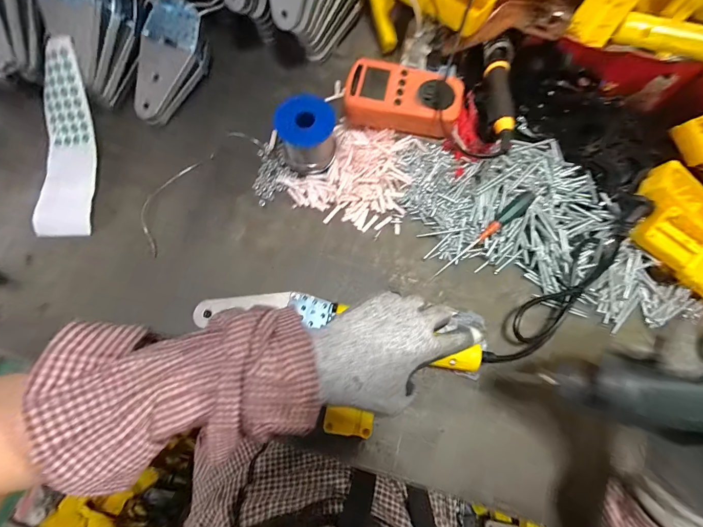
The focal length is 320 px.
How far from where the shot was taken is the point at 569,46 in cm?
36.3

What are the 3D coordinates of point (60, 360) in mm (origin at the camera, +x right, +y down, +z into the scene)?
(-163, 54, 181)

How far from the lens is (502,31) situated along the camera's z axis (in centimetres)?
36.4

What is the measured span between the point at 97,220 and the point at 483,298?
1.493ft

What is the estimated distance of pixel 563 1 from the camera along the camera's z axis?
0.367 meters

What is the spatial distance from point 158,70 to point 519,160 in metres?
0.450

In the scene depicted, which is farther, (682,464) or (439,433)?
(439,433)

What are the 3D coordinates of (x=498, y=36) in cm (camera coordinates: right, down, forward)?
(17.0, -26.2, 36.7)

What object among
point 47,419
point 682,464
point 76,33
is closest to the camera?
point 47,419

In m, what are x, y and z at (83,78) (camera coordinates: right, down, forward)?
(-0.307, -0.212, 0.370)

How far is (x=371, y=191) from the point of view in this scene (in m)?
0.384

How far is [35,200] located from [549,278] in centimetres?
59.7

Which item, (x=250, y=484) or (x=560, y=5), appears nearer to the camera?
(x=560, y=5)

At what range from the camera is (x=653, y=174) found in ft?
1.176

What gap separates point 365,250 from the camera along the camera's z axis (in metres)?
0.375

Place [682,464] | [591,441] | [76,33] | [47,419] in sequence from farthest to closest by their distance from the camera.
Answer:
[76,33] > [591,441] > [682,464] > [47,419]

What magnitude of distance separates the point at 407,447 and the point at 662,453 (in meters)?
0.194

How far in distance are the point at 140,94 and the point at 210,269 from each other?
23.6 cm

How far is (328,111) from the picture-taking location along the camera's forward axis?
352 mm

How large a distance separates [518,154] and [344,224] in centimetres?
22.3

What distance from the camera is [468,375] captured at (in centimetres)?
33.6

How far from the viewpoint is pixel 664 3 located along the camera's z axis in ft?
1.184

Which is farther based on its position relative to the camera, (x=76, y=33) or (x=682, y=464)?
(x=76, y=33)
